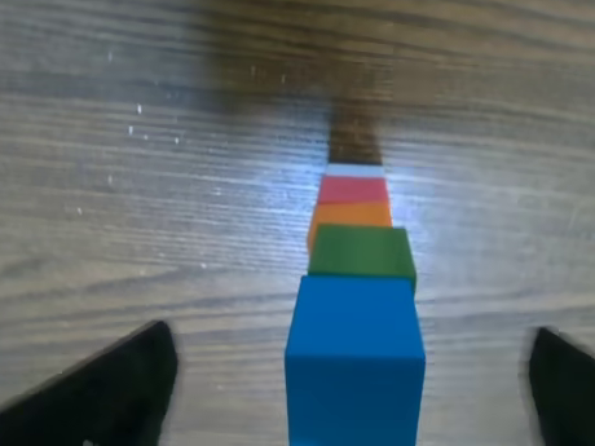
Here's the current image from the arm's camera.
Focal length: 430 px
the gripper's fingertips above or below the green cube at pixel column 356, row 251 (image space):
below
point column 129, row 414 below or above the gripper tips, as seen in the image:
below
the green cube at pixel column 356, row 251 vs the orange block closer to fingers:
the green cube
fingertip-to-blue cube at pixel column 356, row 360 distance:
0.018 m
